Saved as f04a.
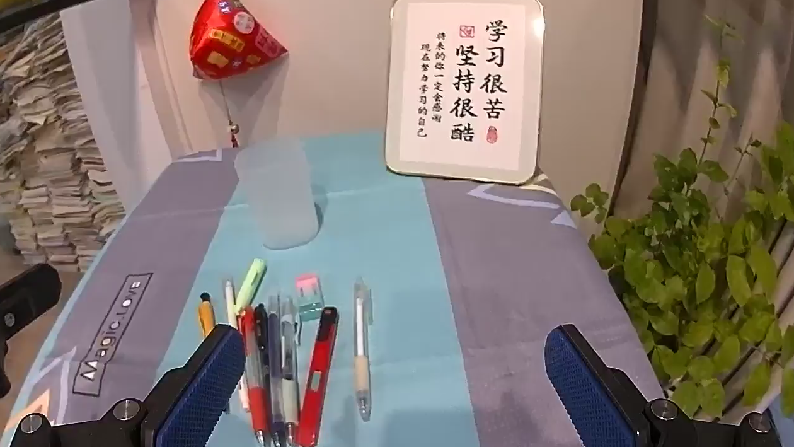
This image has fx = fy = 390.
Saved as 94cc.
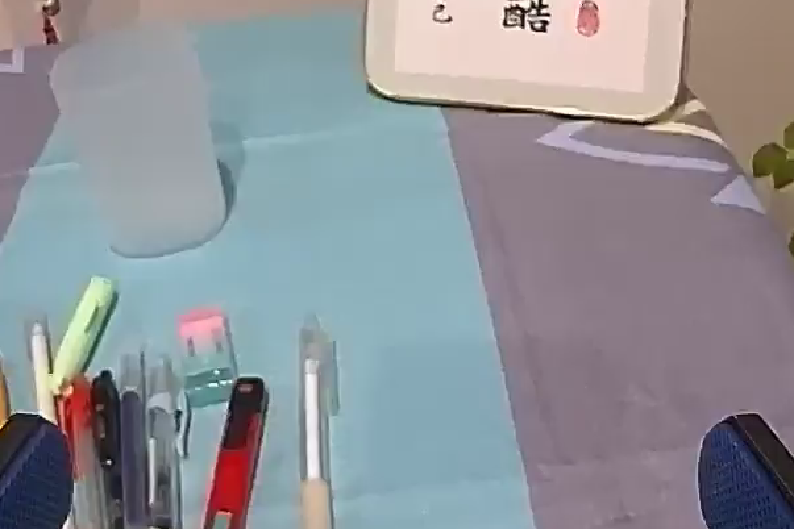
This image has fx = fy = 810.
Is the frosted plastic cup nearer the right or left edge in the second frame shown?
left
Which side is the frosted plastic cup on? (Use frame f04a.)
left
